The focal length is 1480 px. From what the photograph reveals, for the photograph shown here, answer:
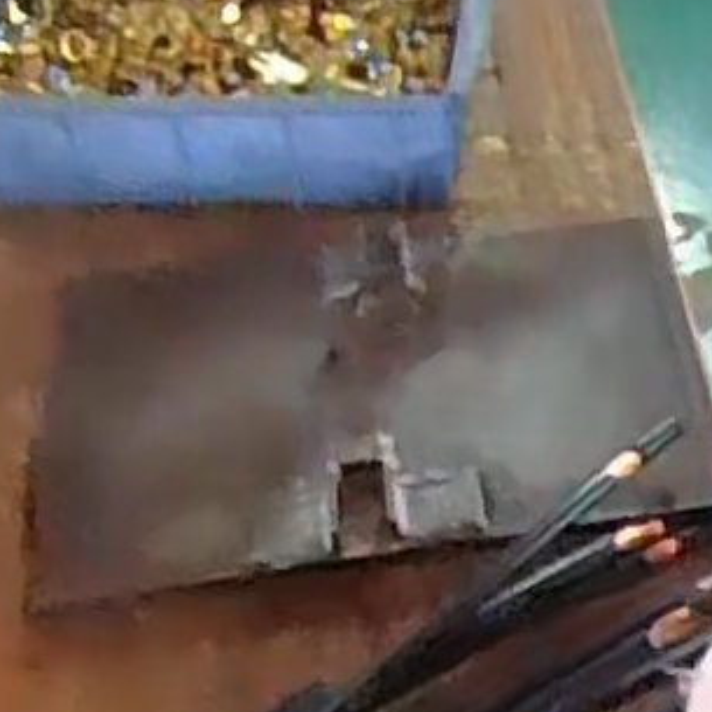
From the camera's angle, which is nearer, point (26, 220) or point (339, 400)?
point (339, 400)

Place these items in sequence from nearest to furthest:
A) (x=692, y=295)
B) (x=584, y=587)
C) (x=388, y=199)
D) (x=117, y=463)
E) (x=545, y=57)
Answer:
(x=584, y=587) < (x=117, y=463) < (x=388, y=199) < (x=545, y=57) < (x=692, y=295)

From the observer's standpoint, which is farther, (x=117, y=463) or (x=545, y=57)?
(x=545, y=57)

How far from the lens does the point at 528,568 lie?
0.61 metres

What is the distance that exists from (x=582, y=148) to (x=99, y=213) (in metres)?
0.26

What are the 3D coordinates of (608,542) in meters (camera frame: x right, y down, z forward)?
(0.106, 0.078, 0.620)

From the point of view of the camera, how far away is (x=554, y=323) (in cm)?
69.2

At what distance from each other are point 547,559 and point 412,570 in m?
0.06

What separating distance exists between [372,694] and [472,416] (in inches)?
5.61

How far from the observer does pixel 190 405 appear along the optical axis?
2.269ft

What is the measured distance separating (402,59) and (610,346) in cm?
21.8

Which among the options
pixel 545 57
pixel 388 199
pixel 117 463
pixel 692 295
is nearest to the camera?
pixel 117 463

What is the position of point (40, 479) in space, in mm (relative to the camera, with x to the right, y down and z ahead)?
(-140, 55, 681)

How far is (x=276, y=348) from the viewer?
2.307ft

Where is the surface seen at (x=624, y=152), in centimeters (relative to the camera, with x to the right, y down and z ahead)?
(14.6, -11.0, 79.2)

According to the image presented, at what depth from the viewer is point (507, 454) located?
65.1 cm

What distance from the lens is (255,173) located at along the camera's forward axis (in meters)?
0.75

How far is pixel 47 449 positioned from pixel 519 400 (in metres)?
0.21

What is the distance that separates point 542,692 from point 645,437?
0.414 ft

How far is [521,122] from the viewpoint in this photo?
82.5 centimetres

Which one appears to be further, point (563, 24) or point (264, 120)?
point (563, 24)

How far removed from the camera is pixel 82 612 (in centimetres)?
64.3

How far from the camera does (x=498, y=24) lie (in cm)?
84.4
